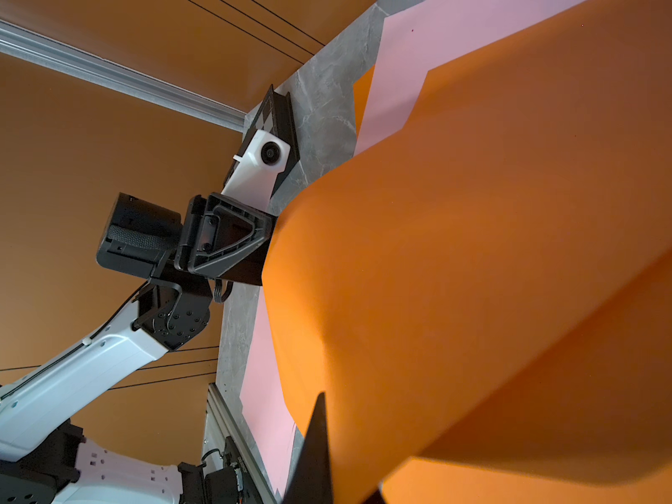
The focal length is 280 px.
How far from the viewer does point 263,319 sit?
1.860ft

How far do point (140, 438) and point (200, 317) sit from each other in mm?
667

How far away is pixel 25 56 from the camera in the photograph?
559mm

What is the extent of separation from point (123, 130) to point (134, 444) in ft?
2.44

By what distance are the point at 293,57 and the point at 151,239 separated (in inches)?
16.82

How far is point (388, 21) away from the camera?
13.59 inches

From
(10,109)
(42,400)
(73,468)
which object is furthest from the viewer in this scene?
(10,109)

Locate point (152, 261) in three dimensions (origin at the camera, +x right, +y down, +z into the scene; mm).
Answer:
(-193, 9, 295)

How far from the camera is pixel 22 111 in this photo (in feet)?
1.87

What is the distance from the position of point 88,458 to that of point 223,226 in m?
0.41

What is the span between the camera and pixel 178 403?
2.602 ft

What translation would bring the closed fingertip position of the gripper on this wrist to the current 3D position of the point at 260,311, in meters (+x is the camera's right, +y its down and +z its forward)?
(-0.155, 0.064, 0.484)

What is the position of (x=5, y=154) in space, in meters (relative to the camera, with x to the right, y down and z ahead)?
(-0.673, -0.185, 0.562)

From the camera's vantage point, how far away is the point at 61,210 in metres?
0.62

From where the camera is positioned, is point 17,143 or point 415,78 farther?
point 17,143

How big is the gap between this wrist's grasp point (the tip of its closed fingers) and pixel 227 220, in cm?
18.2

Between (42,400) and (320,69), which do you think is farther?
(320,69)

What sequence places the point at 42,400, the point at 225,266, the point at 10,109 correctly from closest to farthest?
the point at 225,266, the point at 42,400, the point at 10,109

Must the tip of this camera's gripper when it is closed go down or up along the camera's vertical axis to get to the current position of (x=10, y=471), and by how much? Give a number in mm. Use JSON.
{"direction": "down", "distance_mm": 164}

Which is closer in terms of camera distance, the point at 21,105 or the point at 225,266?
the point at 225,266

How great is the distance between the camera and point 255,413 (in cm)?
55.9

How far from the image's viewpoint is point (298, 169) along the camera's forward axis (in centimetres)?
49.9

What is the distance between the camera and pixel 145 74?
0.65 meters

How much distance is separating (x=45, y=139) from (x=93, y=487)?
63.7 cm

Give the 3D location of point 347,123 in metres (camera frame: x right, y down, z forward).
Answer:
(0.015, -0.169, 0.396)

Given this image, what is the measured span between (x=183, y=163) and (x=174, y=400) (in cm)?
60.9

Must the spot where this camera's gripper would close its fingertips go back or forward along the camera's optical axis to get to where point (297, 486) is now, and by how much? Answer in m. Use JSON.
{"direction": "back", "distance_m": 0.036}
